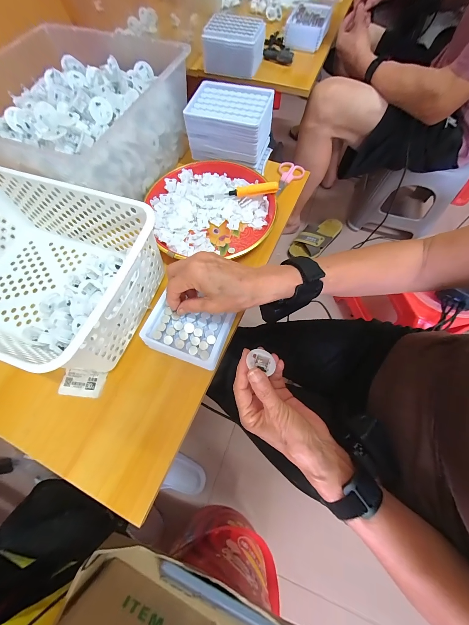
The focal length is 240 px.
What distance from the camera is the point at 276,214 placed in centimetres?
40.3

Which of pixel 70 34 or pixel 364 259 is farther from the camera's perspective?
pixel 70 34

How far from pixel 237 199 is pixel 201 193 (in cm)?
6.6

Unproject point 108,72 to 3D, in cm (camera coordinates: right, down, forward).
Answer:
(-20.5, -39.1, 38.7)

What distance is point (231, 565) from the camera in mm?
423

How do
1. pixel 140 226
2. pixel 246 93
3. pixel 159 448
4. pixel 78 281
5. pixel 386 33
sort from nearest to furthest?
1. pixel 159 448
2. pixel 140 226
3. pixel 78 281
4. pixel 246 93
5. pixel 386 33

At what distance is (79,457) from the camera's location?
27.7cm

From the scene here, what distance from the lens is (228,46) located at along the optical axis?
1.774ft

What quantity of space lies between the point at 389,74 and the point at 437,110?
0.14 metres

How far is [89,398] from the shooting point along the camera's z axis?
0.31m

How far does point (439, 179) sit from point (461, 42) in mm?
317

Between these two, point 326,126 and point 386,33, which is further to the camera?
point 386,33

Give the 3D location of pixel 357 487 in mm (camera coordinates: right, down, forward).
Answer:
(116, 164, 224)

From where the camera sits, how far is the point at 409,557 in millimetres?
211

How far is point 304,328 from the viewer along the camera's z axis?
479 mm

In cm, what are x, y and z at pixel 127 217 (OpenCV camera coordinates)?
(-13.9, -12.3, 30.8)

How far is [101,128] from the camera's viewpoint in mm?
357

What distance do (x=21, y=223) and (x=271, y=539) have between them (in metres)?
0.93

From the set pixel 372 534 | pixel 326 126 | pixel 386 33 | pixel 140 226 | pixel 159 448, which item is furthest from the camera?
pixel 386 33

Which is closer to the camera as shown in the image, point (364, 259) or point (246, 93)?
point (364, 259)

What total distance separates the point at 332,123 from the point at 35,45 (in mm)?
645

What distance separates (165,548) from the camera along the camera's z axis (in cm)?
63.1

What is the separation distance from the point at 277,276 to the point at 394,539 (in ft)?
0.88
